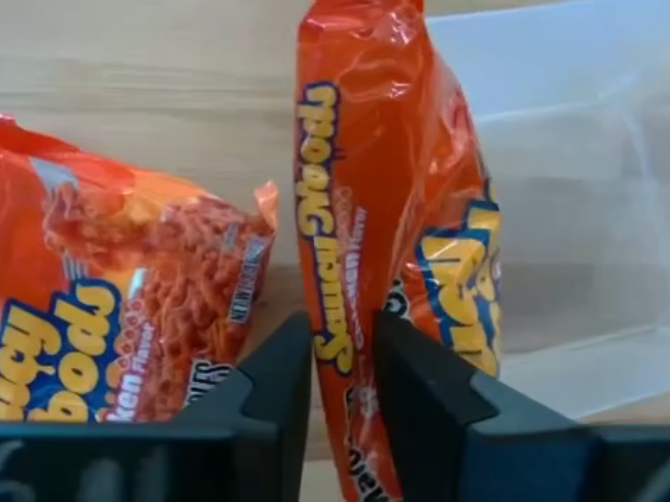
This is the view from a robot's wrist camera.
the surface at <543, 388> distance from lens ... 23.0 cm.
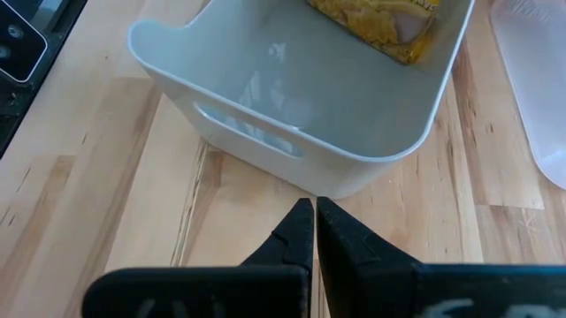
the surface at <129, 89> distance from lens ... 21.5 cm.
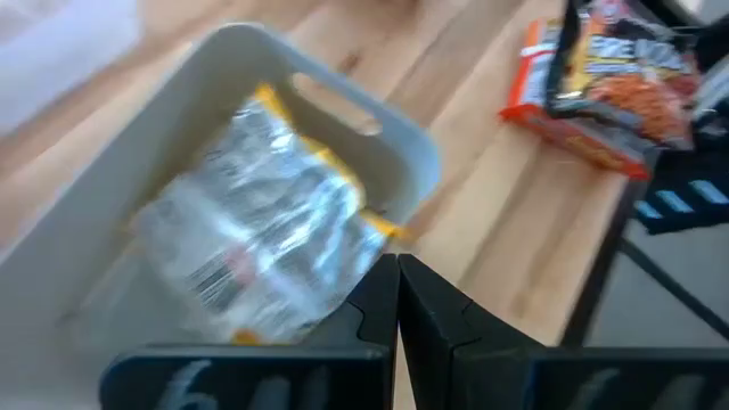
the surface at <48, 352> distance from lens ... 19.3 cm.
